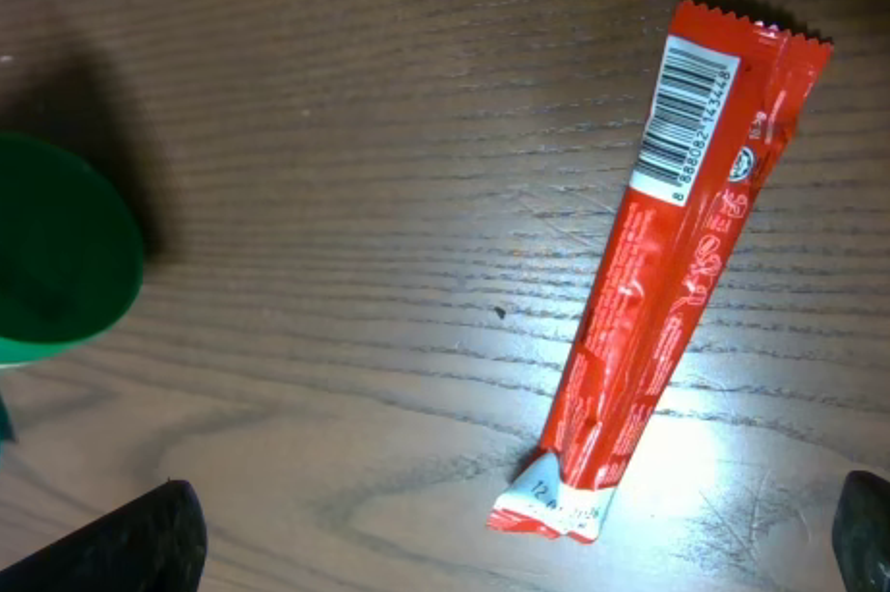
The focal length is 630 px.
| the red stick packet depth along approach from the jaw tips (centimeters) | 6.6 |
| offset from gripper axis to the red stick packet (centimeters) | 3.9 right, 1.2 up |
